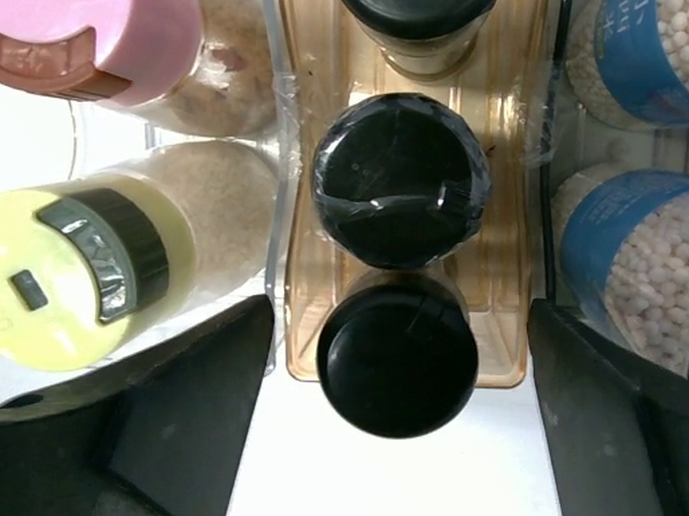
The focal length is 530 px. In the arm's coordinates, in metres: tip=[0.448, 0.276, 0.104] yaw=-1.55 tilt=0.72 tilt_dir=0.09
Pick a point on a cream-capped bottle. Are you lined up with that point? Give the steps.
Cream-capped bottle: pixel (78, 274)
Going straight down, the gripper lands at: (398, 309)
Gap right in the picture ≈ -0.073 m
Gap up in the picture ≈ 0.016 m
Picture right, in the arm's axes = (cos(yaw), sin(yaw)) = (cos(-1.55), sin(-1.55)) = (0.021, -1.000)
Picture up, in the arm's axes = (-sin(yaw), cos(yaw)) = (1.000, 0.021)
Move = gap right × picture right + gap up × picture up = -0.073 × (0.021, -1.000) + 0.016 × (1.000, 0.021) = (0.014, 0.073) m
New position = tip + move = (0.448, 0.276) + (0.014, 0.073) = (0.462, 0.349) m
Distance to move = √(0.014² + 0.073²) = 0.074 m
Lined up (within 0.02 m)? 0.074 ≥ 0.02, so no
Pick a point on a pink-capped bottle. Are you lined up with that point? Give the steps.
Pink-capped bottle: pixel (86, 6)
Going straight down, the gripper lands at: (398, 309)
Gap right in the picture ≈ -0.062 m
Gap up in the picture ≈ 0.074 m
Picture right, in the arm's axes = (cos(yaw), sin(yaw)) = (cos(-1.55), sin(-1.55)) = (0.021, -1.000)
Picture up, in the arm's axes = (-sin(yaw), cos(yaw)) = (1.000, 0.021)
Move = gap right × picture right + gap up × picture up = -0.062 × (0.021, -1.000) + 0.074 × (1.000, 0.021) = (0.073, 0.064) m
New position = tip + move = (0.448, 0.276) + (0.073, 0.064) = (0.521, 0.340) m
Distance to move = √(0.073² + 0.064²) = 0.097 m
Lined up (within 0.02 m)? 0.097 ≥ 0.02, so no
